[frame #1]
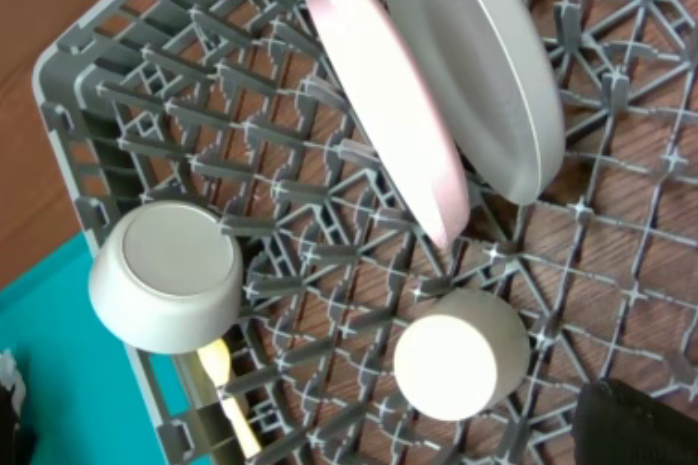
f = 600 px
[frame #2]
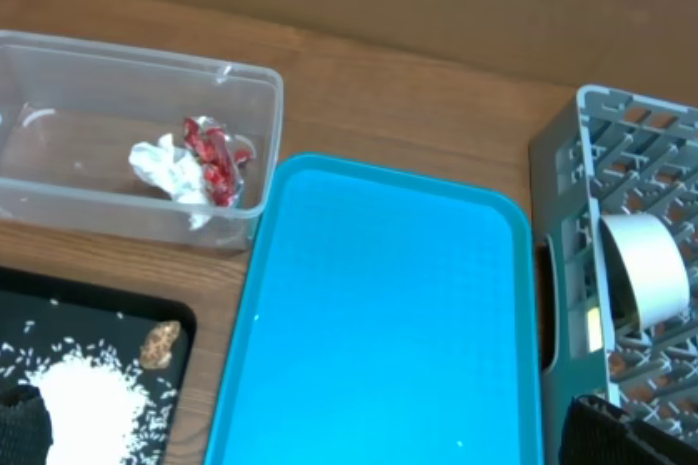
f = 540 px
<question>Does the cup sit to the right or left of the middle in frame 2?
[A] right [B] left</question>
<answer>A</answer>
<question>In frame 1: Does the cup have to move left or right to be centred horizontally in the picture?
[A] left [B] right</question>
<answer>B</answer>
